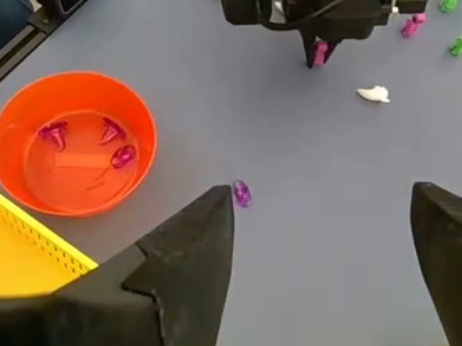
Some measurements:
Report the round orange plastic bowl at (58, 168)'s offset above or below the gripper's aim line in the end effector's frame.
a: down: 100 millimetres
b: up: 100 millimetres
a
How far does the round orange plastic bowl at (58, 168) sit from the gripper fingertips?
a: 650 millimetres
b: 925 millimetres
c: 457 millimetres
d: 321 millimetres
d
